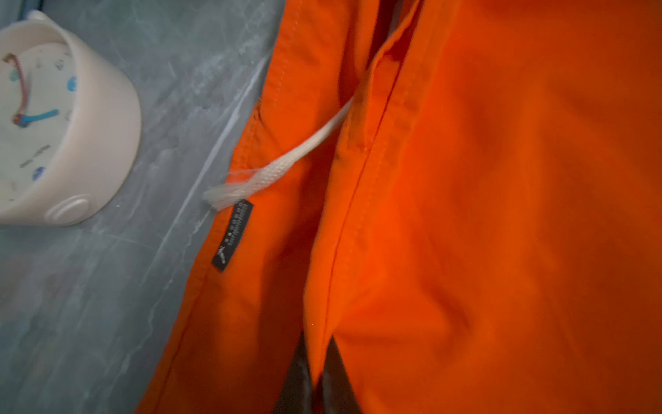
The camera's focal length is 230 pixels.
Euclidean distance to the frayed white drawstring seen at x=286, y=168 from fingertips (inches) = 3.1
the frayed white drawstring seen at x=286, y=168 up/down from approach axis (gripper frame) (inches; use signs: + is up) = 2.0
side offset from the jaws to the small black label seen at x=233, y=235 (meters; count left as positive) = 0.047
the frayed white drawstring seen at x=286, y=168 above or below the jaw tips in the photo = above
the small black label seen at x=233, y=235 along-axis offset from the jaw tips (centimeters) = 5.1
